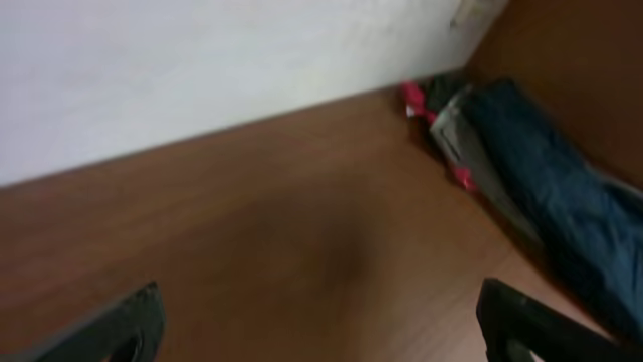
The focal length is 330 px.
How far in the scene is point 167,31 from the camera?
0.361m

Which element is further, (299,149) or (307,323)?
(299,149)

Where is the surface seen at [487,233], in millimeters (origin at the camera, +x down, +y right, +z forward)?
(82, 257, 508)

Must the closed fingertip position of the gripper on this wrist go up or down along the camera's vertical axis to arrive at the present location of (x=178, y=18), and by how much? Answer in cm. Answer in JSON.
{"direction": "up", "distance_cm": 21.5}

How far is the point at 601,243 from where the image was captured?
0.465 meters

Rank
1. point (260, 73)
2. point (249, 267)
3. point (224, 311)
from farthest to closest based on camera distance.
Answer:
point (260, 73)
point (249, 267)
point (224, 311)

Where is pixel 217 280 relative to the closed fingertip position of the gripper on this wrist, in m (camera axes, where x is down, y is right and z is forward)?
(0.074, -0.115, 0.262)

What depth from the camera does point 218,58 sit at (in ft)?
1.399

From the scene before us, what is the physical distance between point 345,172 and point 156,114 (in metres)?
0.280

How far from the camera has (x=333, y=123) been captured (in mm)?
597

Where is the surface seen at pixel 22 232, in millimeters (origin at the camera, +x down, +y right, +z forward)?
(54, -314, 337)

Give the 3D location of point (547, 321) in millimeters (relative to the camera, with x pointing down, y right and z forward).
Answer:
(29, 47, 68)

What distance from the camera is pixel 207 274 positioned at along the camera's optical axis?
1.176 feet

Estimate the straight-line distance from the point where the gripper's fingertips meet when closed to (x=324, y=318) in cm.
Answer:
28.8

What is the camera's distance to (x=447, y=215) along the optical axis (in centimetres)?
51.3

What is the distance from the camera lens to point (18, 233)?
1.100ft

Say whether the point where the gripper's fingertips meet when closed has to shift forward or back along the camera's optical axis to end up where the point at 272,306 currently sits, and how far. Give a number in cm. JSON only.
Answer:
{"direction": "forward", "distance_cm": 25.8}

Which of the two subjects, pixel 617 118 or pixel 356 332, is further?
pixel 617 118

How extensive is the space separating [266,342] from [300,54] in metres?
0.408

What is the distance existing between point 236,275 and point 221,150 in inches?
7.83

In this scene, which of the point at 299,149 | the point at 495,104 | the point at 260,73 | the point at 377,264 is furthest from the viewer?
the point at 495,104

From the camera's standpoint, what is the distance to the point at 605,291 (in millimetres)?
440

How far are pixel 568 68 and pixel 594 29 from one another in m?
0.089

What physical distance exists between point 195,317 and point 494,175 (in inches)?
19.97

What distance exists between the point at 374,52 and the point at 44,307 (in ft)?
1.999

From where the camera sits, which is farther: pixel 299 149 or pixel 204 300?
pixel 299 149

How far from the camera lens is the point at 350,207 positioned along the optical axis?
47.4cm
